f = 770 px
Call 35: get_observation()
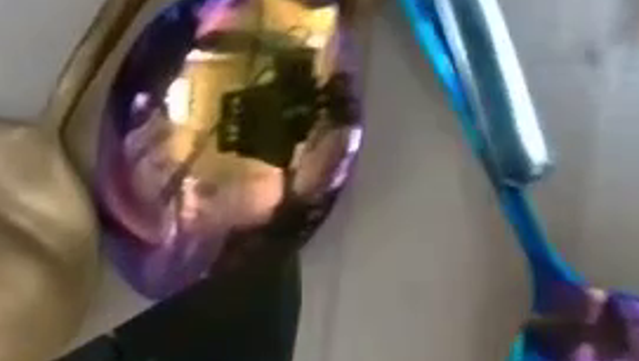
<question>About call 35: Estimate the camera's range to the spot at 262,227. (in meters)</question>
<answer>~0.140 m.</answer>
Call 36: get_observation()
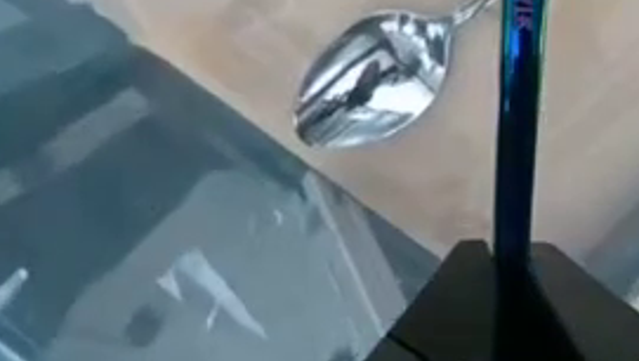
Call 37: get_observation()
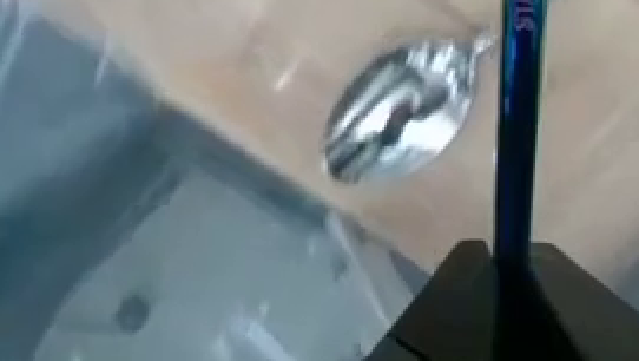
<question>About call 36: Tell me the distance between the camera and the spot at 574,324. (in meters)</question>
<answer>~0.077 m.</answer>
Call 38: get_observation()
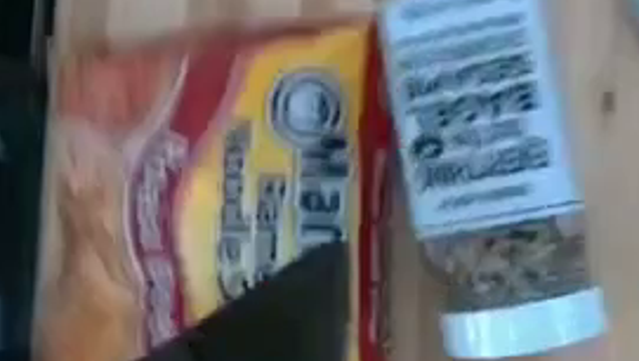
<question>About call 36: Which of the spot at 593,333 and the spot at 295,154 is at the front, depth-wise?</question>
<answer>The spot at 593,333.</answer>
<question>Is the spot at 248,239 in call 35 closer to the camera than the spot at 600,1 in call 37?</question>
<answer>Yes.</answer>
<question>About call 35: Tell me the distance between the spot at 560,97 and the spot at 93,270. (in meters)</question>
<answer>~0.091 m.</answer>
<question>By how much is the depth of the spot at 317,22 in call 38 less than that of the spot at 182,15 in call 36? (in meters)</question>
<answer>0.063 m.</answer>
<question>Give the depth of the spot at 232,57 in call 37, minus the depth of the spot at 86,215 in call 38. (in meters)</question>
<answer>0.065 m.</answer>
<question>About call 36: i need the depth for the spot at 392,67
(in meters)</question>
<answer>~0.289 m.</answer>
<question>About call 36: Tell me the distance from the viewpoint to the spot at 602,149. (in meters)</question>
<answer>~0.278 m.</answer>
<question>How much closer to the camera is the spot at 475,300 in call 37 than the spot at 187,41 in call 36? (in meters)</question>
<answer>0.234 m.</answer>
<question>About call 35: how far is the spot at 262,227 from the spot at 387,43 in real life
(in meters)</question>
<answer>~0.041 m.</answer>
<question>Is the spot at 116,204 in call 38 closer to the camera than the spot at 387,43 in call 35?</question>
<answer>No.</answer>
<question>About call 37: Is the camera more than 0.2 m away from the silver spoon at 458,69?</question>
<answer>Yes.</answer>
